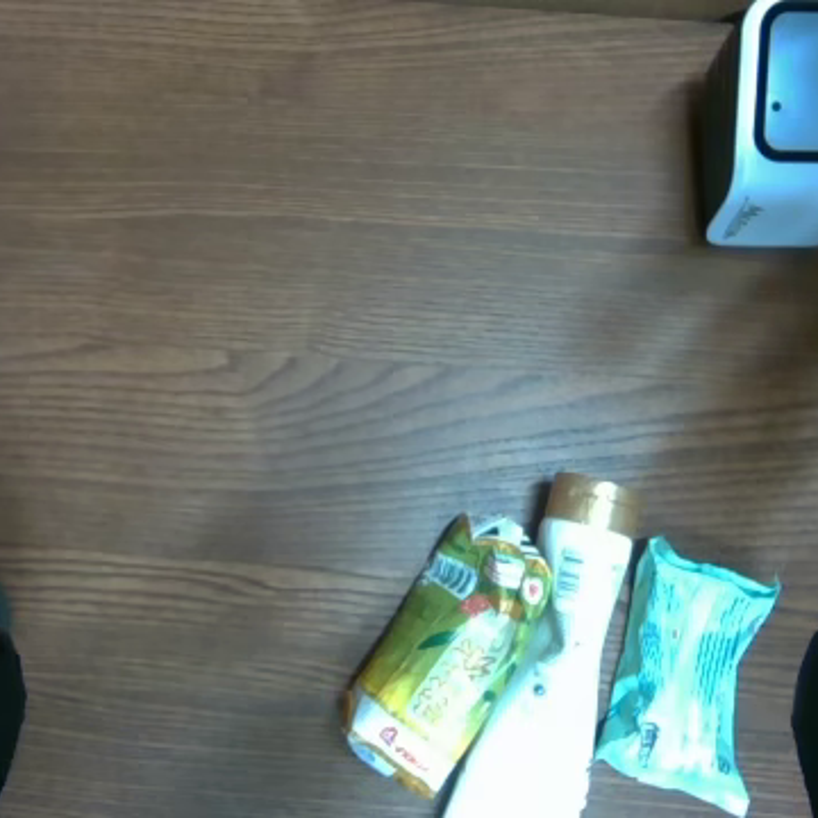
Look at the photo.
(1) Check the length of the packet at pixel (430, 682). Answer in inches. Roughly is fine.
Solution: approximately 5 inches
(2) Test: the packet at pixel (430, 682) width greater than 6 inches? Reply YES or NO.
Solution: NO
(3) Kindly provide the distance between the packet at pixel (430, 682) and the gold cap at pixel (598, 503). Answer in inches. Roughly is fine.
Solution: approximately 5 inches
